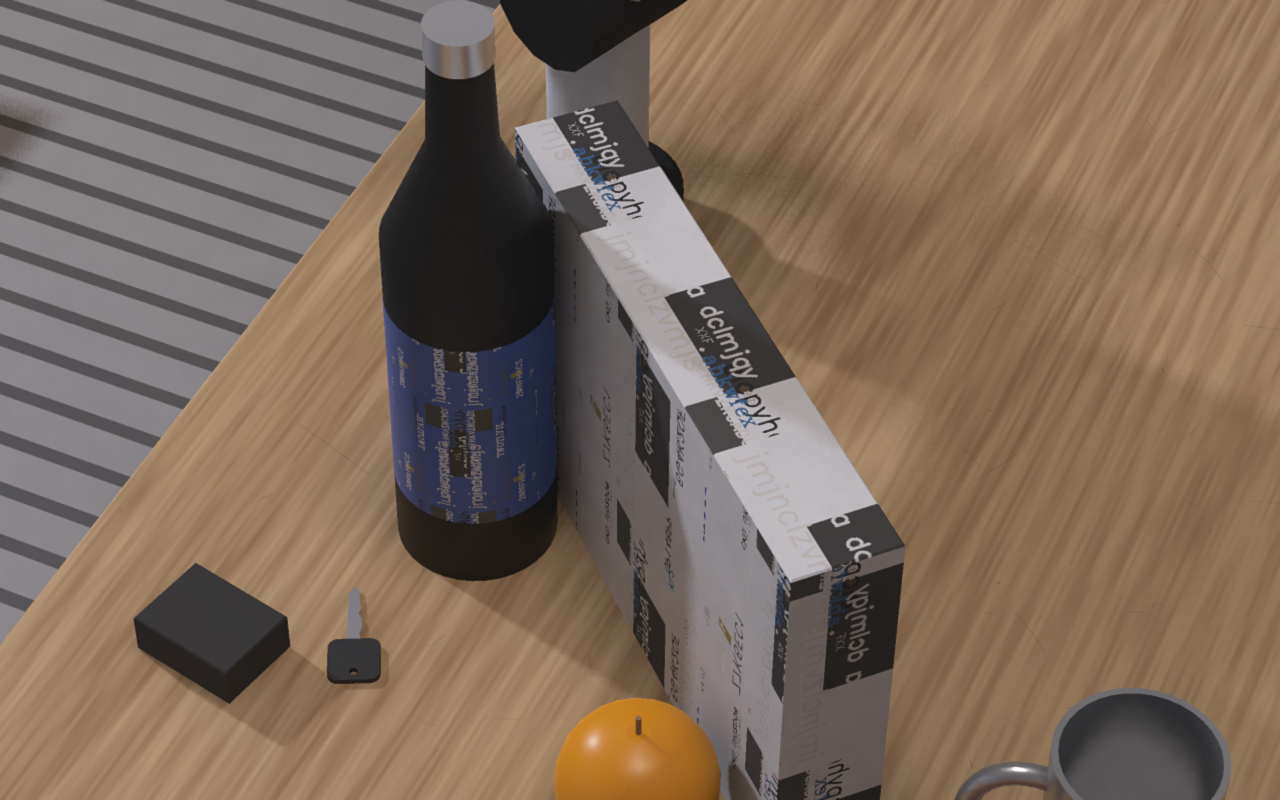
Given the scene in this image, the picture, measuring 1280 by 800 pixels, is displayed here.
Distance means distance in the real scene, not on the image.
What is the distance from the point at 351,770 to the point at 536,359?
199 mm

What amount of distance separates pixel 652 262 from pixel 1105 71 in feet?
1.595

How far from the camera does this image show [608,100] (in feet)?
5.176

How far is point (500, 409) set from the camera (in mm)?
1424

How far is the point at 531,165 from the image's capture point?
1422 millimetres

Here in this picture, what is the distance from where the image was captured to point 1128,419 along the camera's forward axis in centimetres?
158.0

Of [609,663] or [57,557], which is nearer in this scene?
[609,663]

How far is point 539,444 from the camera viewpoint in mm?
1459

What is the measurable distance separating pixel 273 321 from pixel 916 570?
1.164ft

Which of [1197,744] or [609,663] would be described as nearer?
[1197,744]

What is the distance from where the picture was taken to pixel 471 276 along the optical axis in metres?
1.367

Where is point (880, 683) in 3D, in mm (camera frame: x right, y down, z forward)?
(98, 116, 1313)

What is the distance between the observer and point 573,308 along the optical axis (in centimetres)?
142.2

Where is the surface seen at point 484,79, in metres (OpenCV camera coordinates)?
(-0.064, -0.132, 1.323)

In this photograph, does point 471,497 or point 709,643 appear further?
point 471,497

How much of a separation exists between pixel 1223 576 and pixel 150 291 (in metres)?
1.535

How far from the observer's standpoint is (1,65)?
3.076 m
